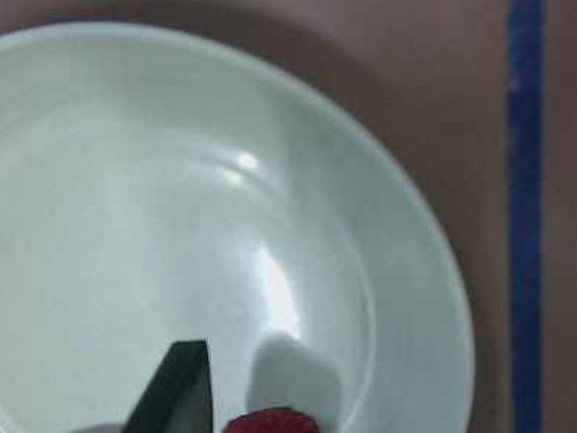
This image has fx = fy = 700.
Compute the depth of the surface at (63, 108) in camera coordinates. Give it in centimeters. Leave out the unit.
20.4
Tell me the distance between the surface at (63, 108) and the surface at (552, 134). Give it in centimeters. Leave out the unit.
13.7
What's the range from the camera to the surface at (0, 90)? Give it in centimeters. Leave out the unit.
20.1
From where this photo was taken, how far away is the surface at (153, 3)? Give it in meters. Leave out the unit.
0.196
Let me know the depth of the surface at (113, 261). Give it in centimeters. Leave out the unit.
22.6
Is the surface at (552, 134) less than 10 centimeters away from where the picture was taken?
No.
